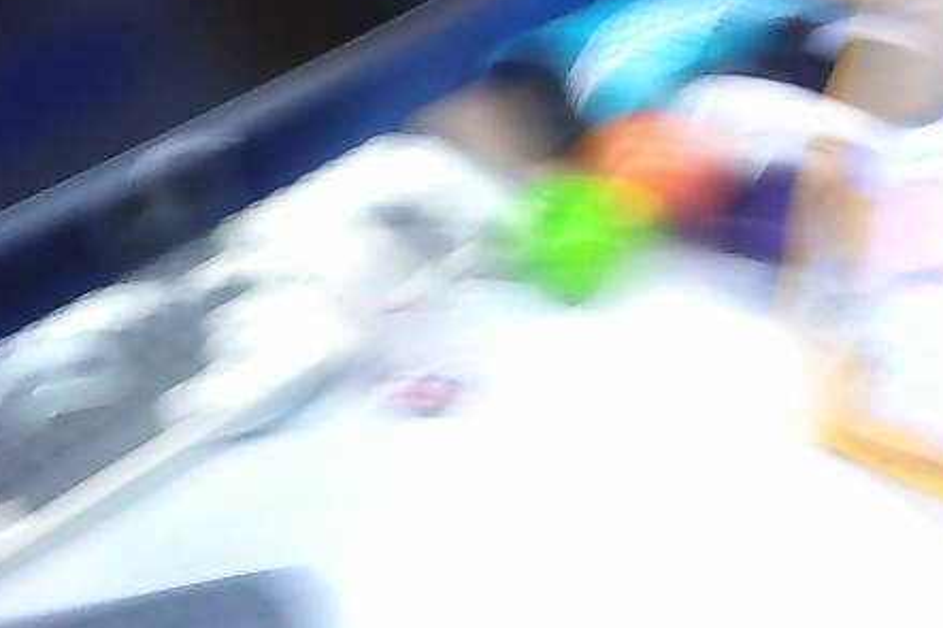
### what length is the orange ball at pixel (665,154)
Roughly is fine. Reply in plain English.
In the real world, the longest dimension of the orange ball at pixel (665,154) is about 4 inches.

